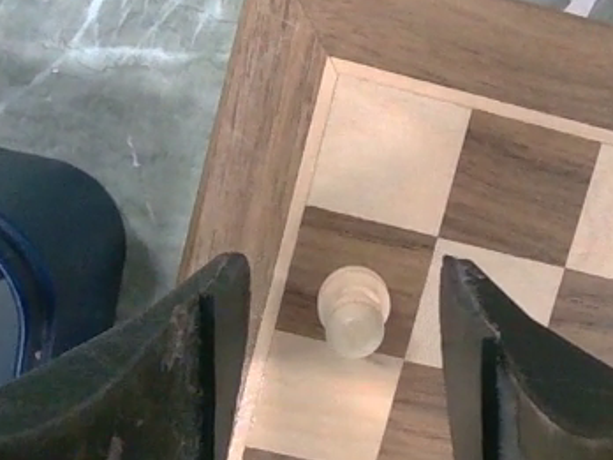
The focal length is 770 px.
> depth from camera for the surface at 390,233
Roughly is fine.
The depth is 7in.
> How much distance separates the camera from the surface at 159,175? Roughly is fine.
8in, roughly.
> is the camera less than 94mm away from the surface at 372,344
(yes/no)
no
